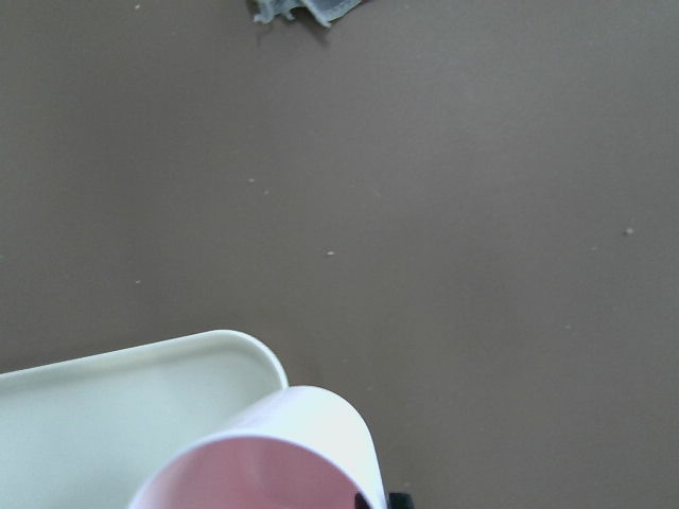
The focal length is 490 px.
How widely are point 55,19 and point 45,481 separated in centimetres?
27.9

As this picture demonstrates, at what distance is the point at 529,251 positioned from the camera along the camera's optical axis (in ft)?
0.82

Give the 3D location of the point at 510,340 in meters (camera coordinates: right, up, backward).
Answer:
(0.085, -0.044, -0.246)

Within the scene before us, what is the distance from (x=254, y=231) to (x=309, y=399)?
0.318ft

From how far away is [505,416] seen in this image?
24.1cm

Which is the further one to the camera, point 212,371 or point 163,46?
point 163,46

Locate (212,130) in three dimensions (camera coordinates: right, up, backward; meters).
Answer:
(-0.075, 0.071, -0.286)

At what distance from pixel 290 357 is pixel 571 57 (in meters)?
0.22

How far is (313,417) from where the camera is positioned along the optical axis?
20.8 cm

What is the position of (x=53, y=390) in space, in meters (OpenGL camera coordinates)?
(-0.160, -0.077, -0.273)

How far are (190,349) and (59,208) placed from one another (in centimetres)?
11.9

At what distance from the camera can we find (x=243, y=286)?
0.883ft

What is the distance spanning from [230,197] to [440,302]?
0.13m

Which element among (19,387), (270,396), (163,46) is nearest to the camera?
(270,396)

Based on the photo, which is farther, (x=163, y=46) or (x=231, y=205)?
(x=163, y=46)

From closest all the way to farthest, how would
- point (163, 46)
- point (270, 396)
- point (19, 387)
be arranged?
point (270, 396), point (19, 387), point (163, 46)

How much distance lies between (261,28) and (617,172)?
21.5cm

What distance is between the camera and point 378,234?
0.864 ft

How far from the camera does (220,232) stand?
276 millimetres

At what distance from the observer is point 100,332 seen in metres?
0.28

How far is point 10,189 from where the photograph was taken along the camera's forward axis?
29.8cm

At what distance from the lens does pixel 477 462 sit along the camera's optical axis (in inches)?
9.43

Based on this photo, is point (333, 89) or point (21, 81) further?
point (21, 81)
